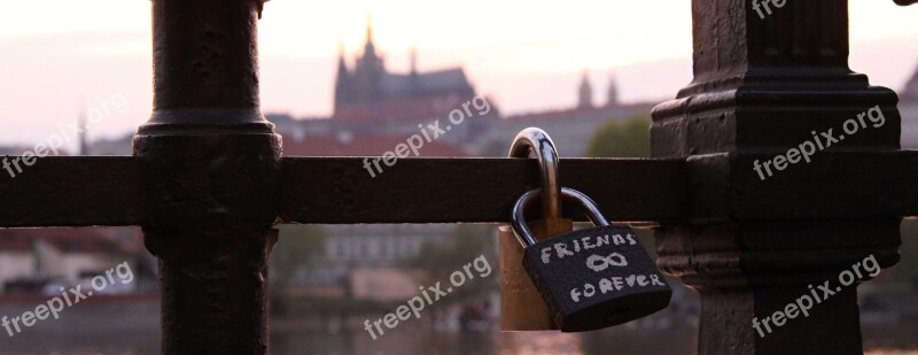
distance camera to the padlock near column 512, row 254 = 100.8 cm
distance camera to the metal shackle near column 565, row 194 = 101.0 cm
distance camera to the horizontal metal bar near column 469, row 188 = 101.0 cm
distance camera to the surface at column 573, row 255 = 100.4 cm
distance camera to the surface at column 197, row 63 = 100.6 cm
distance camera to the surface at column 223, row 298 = 100.5 cm
